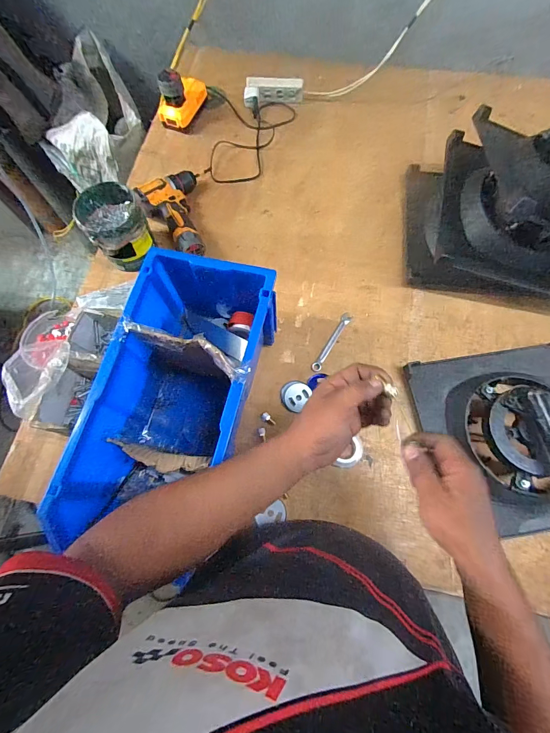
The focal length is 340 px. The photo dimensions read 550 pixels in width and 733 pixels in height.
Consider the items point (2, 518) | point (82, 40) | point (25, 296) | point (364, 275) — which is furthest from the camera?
point (25, 296)

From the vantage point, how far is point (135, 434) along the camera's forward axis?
1.854ft

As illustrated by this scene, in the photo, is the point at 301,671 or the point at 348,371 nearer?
the point at 301,671

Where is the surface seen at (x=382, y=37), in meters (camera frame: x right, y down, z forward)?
(0.277, -0.845, 0.868)

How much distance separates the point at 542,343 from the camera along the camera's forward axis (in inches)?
25.21

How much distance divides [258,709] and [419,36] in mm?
1233

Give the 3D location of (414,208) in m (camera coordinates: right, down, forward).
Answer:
(0.306, -0.346, 0.741)

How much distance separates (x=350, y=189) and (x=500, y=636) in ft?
2.660

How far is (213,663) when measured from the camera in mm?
188

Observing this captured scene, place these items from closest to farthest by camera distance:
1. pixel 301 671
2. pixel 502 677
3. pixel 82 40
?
pixel 301 671
pixel 502 677
pixel 82 40

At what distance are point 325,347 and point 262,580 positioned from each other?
40.9 cm

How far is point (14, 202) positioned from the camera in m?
1.454

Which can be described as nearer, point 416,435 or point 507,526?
point 416,435

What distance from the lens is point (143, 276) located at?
1.659 ft

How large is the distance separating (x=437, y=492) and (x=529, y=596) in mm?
367

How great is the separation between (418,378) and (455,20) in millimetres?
885

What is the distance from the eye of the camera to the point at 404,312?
667mm

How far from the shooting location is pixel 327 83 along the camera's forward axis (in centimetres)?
90.4

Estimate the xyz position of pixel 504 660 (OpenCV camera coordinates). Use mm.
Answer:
(196, 251, 288)

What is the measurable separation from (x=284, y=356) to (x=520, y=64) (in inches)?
39.50

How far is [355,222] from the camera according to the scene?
2.470 ft

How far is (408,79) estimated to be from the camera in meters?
0.865

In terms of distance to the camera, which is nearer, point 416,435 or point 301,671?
point 301,671
